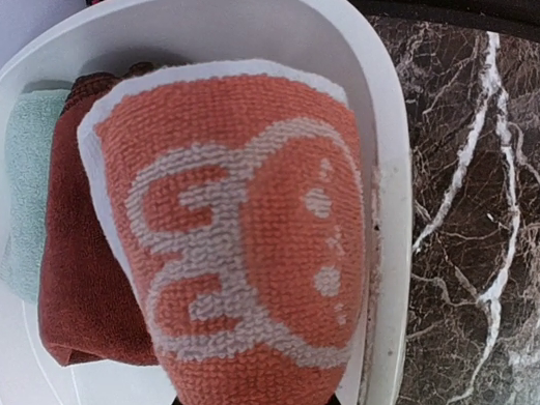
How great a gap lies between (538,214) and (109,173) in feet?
0.562

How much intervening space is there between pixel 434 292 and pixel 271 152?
0.130 meters

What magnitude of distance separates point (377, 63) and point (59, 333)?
172 millimetres

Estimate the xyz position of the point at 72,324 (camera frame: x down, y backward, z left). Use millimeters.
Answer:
(58, -141, 92)

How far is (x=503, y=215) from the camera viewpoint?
0.141 meters

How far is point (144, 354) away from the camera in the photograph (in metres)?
0.147

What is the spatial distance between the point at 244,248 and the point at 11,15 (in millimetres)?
307

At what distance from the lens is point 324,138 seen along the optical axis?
72 millimetres

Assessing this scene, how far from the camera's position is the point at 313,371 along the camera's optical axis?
0.061 metres

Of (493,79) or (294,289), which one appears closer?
(294,289)

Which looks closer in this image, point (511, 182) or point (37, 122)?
point (511, 182)

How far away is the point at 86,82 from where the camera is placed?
0.158m

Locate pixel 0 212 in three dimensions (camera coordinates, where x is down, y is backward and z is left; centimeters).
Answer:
(0.8, -20.4, 19.3)

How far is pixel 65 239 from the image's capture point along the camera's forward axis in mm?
146

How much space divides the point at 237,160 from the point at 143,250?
24 millimetres

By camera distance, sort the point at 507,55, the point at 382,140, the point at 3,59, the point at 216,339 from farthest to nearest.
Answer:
the point at 3,59, the point at 507,55, the point at 382,140, the point at 216,339

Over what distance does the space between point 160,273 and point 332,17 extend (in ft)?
0.272

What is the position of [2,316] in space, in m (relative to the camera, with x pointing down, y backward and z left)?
(0.089, -0.209, 0.204)

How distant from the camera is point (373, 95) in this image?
8.8cm

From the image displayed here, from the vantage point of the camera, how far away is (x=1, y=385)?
7.82 inches

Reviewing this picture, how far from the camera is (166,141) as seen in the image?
2.41 inches

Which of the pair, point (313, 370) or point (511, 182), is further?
point (511, 182)

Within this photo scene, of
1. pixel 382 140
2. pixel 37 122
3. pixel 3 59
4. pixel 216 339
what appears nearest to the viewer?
pixel 216 339
